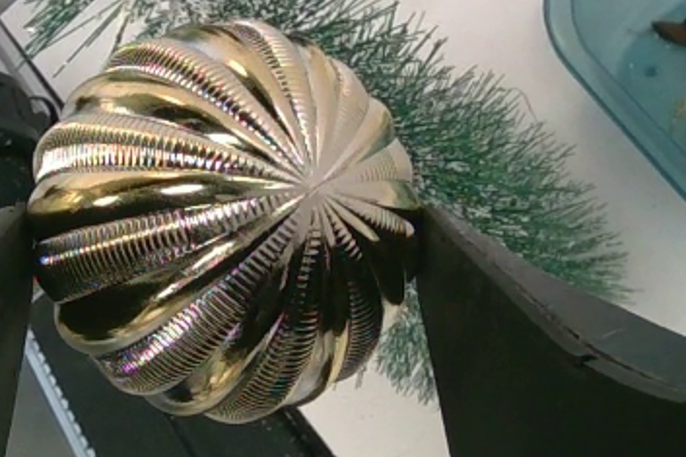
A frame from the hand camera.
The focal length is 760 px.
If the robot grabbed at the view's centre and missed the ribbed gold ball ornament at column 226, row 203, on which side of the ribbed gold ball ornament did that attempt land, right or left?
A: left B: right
B

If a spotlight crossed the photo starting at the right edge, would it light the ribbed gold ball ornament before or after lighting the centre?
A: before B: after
B

